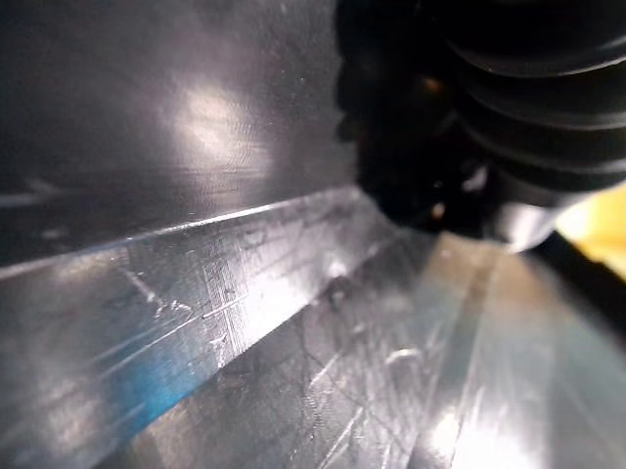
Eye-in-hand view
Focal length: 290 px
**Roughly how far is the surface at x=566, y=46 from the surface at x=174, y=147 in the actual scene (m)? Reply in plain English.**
The actual distance between the surface at x=566, y=46 and the surface at x=174, y=147 is close to 0.071 m.

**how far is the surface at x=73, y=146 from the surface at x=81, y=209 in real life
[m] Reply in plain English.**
In the real scene, the surface at x=81, y=209 and the surface at x=73, y=146 are separated by 0.011 m, point to point.

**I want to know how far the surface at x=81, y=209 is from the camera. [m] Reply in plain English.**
Measured from the camera, the surface at x=81, y=209 is 0.051 m away.

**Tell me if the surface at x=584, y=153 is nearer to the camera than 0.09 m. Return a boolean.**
true

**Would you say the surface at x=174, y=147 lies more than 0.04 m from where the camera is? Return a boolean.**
true

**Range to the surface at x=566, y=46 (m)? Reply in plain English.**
The camera depth at the surface at x=566, y=46 is 0.050 m.

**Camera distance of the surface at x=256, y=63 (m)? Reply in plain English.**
From the lens, the surface at x=256, y=63 is about 0.055 m away.

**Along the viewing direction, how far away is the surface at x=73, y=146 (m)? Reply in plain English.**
Seen from the camera, the surface at x=73, y=146 lies at a depth of 0.046 m.

